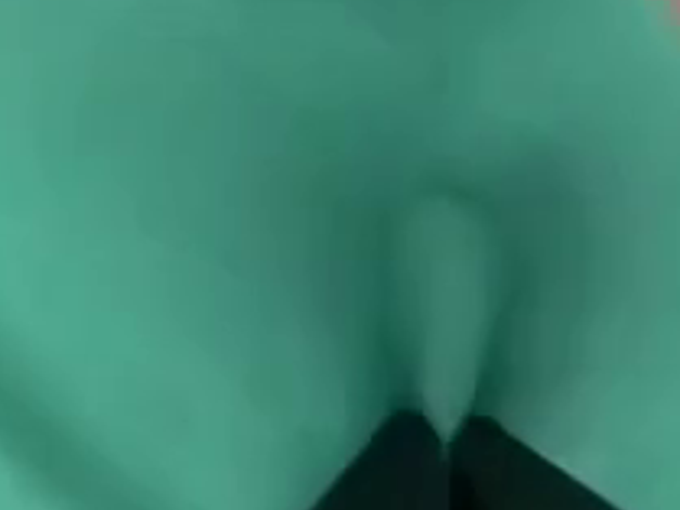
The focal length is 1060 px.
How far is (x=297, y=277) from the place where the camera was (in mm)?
110

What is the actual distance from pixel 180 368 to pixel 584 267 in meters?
0.04

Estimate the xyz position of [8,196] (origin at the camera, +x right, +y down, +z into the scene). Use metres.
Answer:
(-0.033, -0.006, 0.106)

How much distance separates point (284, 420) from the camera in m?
0.11

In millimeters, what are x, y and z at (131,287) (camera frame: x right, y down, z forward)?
(-21, 3, 109)

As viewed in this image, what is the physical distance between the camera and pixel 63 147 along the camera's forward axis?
0.10 metres

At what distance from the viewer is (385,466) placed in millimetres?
90

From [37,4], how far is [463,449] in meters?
0.06

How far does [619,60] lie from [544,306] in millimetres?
27

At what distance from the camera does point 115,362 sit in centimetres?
11.1

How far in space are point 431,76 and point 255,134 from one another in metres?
0.02

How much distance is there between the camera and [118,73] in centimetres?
10.3

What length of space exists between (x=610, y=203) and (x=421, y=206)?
0.02m

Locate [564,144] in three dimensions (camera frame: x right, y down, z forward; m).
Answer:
(0.023, -0.011, 0.108)

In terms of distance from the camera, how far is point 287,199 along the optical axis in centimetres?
10.8

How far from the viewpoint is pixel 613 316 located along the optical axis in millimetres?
113

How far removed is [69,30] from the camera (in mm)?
102
